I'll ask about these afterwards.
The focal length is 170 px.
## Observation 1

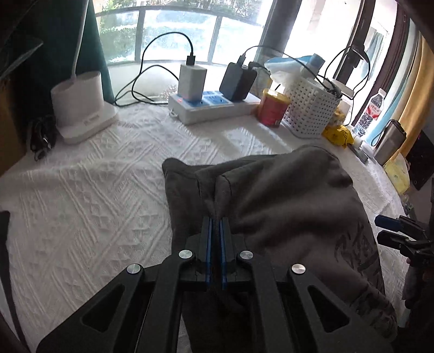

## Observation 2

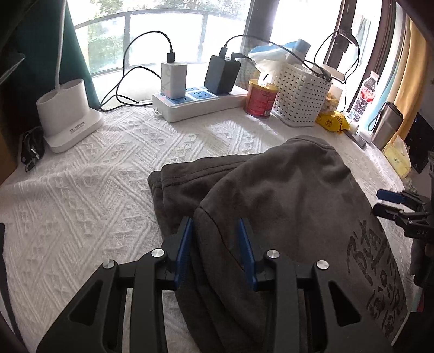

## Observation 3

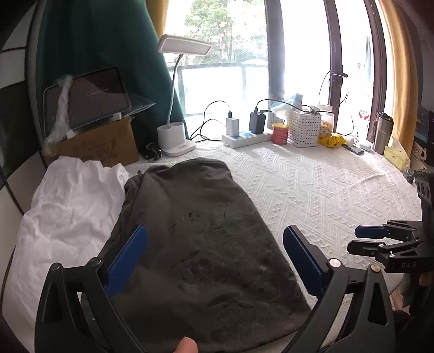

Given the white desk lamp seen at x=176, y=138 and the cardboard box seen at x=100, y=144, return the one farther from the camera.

The white desk lamp

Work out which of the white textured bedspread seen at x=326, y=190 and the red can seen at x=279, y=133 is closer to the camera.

The white textured bedspread

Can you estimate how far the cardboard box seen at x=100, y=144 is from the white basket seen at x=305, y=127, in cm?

Approx. 58.8 cm

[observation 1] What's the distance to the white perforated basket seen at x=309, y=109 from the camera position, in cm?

Approx. 25.4 cm

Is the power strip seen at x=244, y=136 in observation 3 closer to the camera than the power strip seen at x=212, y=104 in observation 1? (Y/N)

N

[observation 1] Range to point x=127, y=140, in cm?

Approx. 19.5 cm

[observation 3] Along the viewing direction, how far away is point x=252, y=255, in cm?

Approx. 19.2 cm

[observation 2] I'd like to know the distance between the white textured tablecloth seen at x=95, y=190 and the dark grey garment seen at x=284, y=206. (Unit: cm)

Approx. 18.3 cm

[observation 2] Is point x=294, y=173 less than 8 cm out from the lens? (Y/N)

N

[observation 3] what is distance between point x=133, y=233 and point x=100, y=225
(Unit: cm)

Approx. 18.3 cm

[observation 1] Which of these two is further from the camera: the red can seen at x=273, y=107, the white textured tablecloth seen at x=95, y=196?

The red can

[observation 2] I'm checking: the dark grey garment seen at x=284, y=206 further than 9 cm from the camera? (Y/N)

Y

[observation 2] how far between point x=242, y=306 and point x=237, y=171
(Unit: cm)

Approx. 10.9 cm

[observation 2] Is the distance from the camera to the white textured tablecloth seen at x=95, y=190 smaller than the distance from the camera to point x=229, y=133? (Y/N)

Y

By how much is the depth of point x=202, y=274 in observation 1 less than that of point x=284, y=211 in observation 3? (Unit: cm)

20.3 cm

